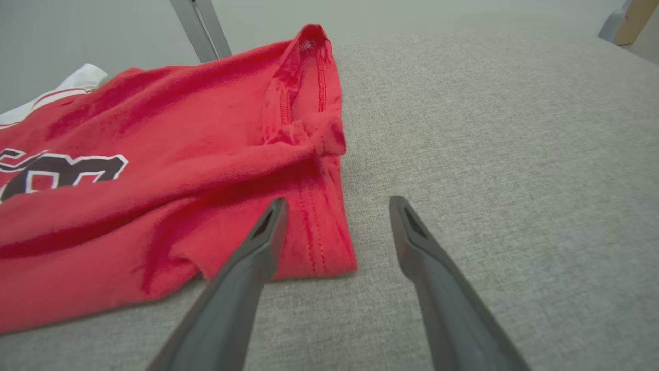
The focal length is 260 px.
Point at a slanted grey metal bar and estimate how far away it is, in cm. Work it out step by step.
Location: (201, 26)
Endpoints: (186, 34), (218, 19)
Size in pixels = sqrt((218 - 186)^2 + (34 - 19)^2) = 35 px
Real size: about 7.6 cm
Distance from the camera = focal length * real size / size in pixels = 260 * 7.6 / 35 = 56.5 cm
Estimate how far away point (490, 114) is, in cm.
16.7
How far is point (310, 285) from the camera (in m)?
0.110
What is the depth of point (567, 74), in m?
0.195
